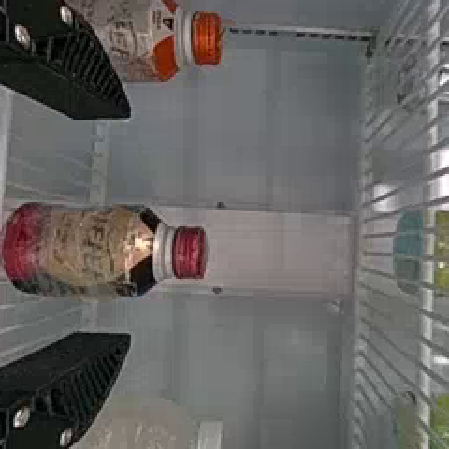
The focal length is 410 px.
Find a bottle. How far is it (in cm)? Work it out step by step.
Position in the image: (96, 253)
Endpoints: (2, 248), (206, 255)
Apparent size = √((206 − 2)² + (255 − 248)²) = 204 px
Physical size ≈ 13.2 cm
Depth = focal length × physical size ÷ apparent size = 410 × 13.2 ÷ 204 = 26.5 cm
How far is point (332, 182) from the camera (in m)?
0.45
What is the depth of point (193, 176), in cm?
45.1
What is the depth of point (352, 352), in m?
0.42
